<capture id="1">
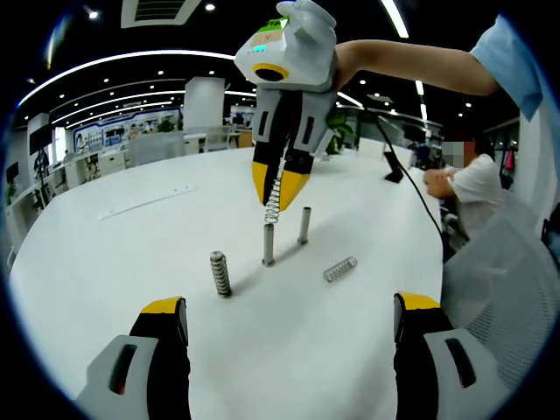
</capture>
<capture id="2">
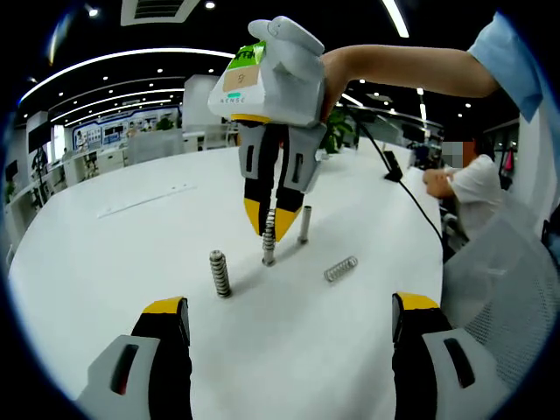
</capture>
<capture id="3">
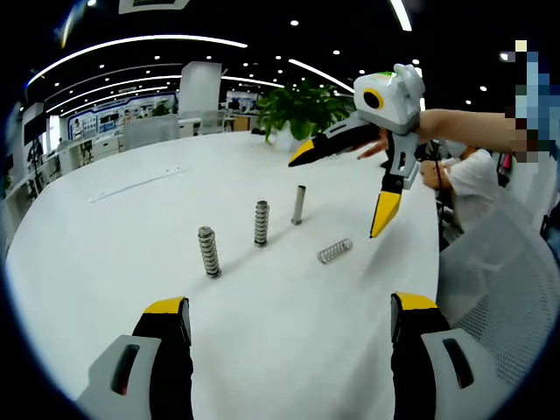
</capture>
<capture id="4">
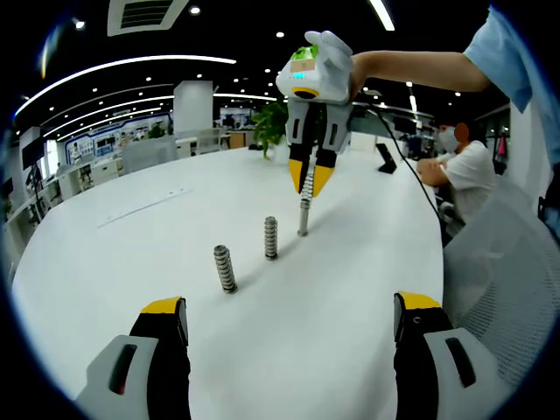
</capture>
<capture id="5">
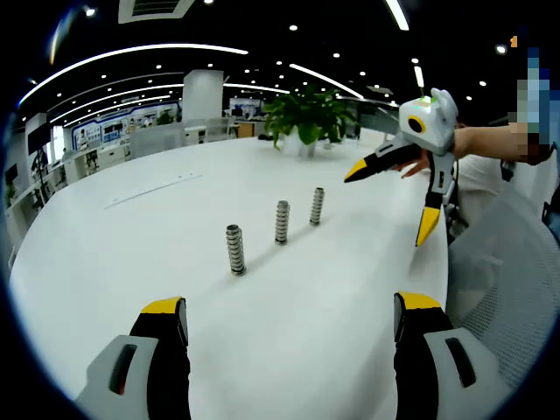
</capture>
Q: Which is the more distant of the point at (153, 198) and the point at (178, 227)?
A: The point at (153, 198).
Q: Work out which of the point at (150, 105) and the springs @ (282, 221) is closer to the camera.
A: The springs @ (282, 221).
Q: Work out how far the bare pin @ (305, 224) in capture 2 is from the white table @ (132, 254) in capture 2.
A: 10.9 inches.
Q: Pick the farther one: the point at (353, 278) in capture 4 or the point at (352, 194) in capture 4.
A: The point at (352, 194) in capture 4.
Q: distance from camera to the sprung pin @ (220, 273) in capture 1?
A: 6.6 inches.
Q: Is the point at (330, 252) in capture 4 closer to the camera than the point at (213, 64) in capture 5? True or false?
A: True.
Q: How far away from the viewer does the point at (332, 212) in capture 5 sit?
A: 13.1 inches.
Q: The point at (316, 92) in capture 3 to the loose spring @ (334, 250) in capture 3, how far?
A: 22.3 inches.
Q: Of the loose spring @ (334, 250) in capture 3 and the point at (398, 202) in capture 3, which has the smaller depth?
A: The point at (398, 202) in capture 3.
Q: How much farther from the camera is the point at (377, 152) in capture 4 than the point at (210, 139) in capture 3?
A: 17.8 inches.
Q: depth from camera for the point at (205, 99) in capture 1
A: 157.1 inches.
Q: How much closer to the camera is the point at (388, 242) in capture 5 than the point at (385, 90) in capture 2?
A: 156.8 inches.
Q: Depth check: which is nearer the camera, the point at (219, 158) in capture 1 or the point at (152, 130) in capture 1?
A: The point at (219, 158) in capture 1.
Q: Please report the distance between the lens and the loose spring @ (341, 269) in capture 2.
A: 8.9 inches.
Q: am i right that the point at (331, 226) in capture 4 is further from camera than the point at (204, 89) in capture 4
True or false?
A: False.
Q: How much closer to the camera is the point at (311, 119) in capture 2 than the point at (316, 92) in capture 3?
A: 16.7 inches.
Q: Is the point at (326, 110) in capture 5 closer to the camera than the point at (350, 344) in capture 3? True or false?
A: False.
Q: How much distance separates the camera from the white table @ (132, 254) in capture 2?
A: 8.1 inches.
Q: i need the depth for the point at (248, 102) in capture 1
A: 212.7 inches.
